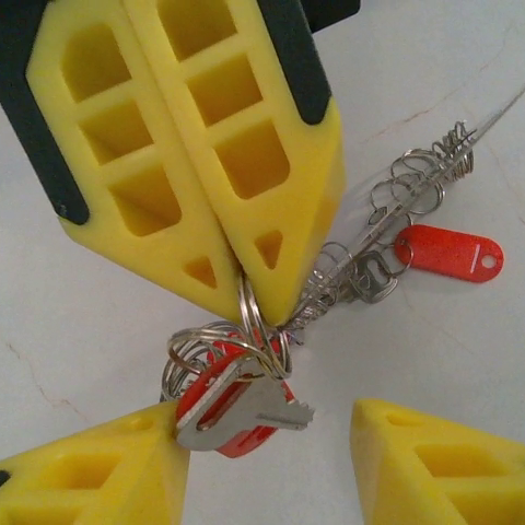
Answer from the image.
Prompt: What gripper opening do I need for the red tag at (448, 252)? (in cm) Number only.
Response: 2.3

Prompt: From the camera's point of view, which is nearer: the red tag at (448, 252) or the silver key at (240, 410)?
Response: silver key

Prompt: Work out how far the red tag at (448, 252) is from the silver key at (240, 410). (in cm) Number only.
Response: 15.4

